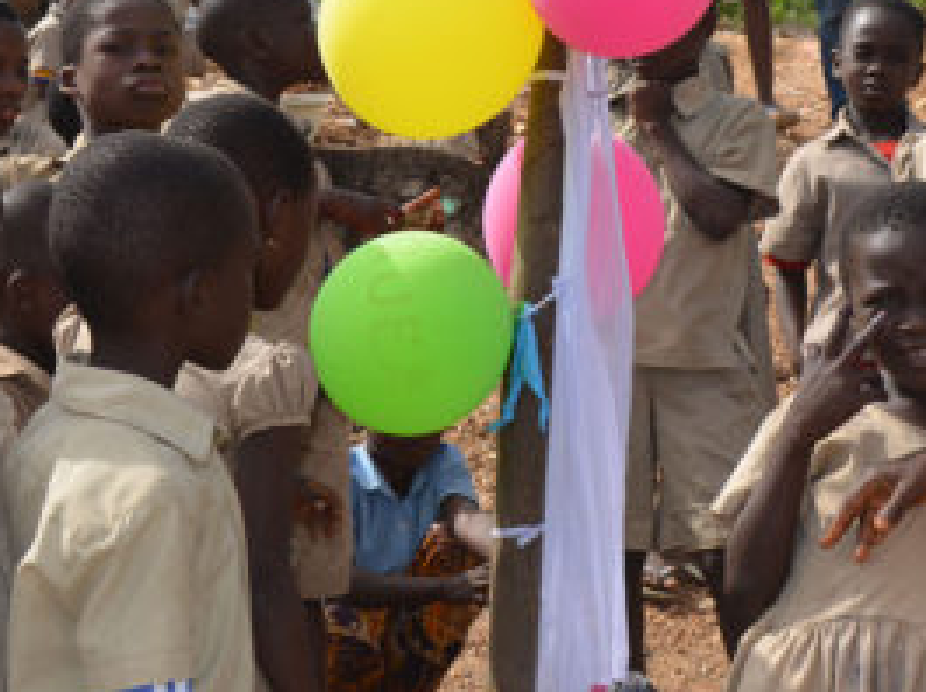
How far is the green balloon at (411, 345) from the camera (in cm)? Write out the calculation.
Endpoints: (308, 332), (514, 332)
Actual size ≈ 30.1 cm
Size in pixels = 514 - 308 = 206 px
Focal length ≈ 1880 px
Depth = focal length · actual size / size in pixels = 1880 · 30.1 / 206 = 274.7 cm
